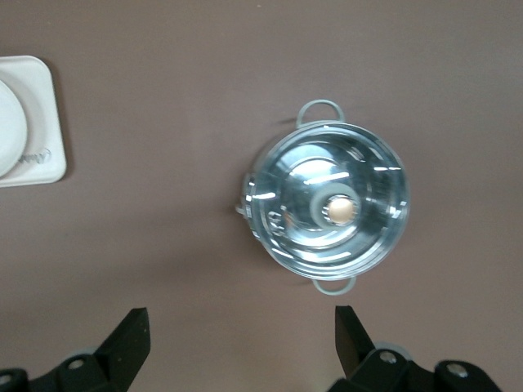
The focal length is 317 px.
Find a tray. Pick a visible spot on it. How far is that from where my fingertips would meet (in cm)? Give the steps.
Where the fingertips would meet: pixel (243, 312), depth ≈ 16.4 cm
Tray: pixel (33, 171), depth ≈ 57.5 cm
Ahead = object depth - fingertip depth = 57.5 - 16.4 = 41.1 cm
Right of the fingertips ≈ -41.1 cm
Down from the fingertips ≈ -10.6 cm
Total distance = √(ahead² + right² + down²) = √(41.1² + (-41.1)² + (-10.6)²) = 59.1 cm
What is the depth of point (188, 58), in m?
0.56
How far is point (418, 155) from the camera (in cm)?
59.9
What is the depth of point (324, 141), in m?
0.51
